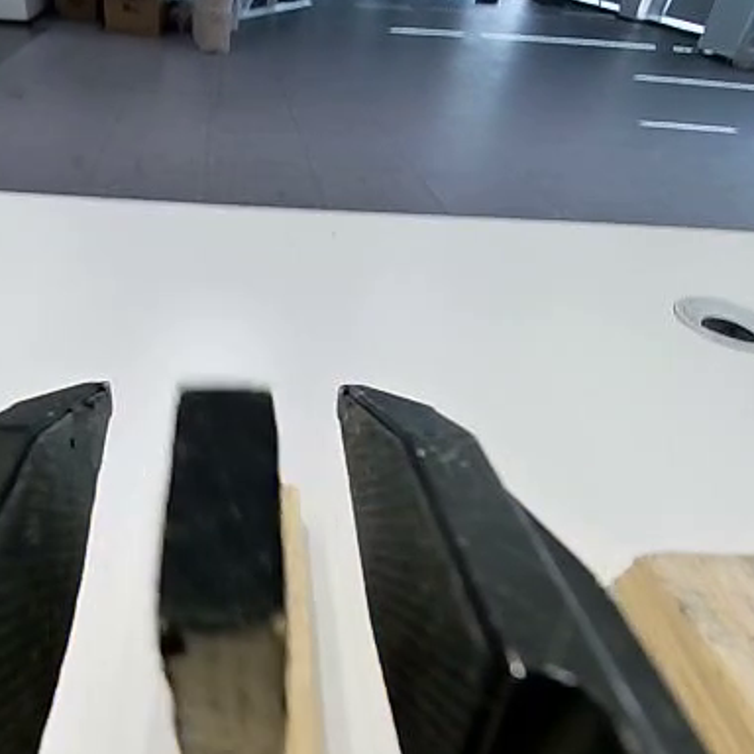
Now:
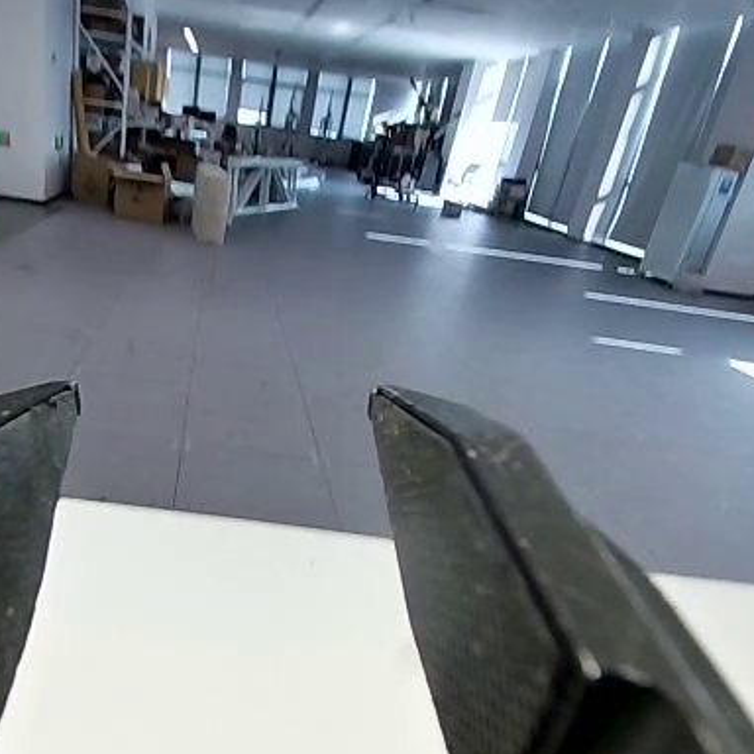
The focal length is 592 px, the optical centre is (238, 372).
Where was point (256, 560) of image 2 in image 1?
[276, 235]
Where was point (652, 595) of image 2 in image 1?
on the gripper
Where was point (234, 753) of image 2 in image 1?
[261, 360]
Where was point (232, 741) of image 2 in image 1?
[258, 353]
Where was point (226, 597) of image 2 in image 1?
[246, 260]
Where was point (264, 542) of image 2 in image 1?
[283, 222]
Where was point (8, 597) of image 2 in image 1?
on the gripper
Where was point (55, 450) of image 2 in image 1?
on the gripper
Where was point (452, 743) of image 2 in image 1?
on the gripper
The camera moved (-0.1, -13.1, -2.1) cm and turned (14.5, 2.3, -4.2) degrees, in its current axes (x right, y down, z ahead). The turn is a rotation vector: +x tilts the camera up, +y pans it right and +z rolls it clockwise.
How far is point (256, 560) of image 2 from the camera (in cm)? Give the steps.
In image 1: (276, 235)
Lens distortion: small
With the camera's turn undone = (276, 235) rotated by (-14.5, -2.3, 4.2) degrees = (256, 389)
Disparity in y = 389 − 560 = -171 px
Pixels from centre = 389 − 372 = 17 px
Depth = (focal length × move down − pixels from centre × move ahead) ÷ disparity = (592 × (-13.1) − 17 × (-2.1)) ÷ (-171) = (-7755.2 − (-35.7)) ÷ (-171) = -7719.5 ÷ (-171) = 45.1 cm
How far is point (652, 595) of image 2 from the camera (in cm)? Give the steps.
In image 1: it moves with the camera, so can't triangulate
Depth ≈ 5.6 cm
